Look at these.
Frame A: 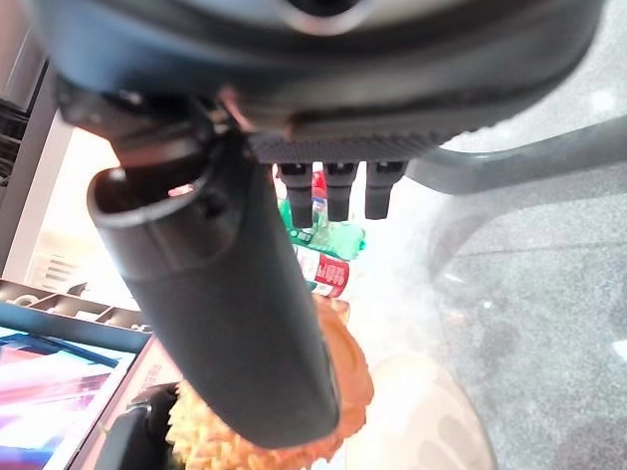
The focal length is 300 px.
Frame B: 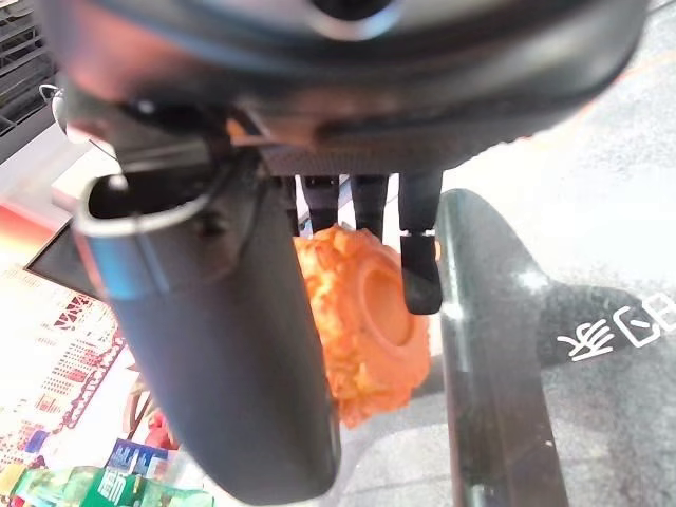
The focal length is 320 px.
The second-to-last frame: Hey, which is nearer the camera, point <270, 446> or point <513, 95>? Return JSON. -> {"estimate": "point <513, 95>"}
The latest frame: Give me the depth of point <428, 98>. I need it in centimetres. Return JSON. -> {"estimate_cm": 4.7}
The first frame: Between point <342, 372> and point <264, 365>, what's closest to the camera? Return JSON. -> {"estimate": "point <264, 365>"}
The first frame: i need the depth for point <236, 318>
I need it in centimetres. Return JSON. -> {"estimate_cm": 5.9}
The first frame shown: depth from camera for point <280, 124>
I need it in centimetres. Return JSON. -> {"estimate_cm": 5.2}
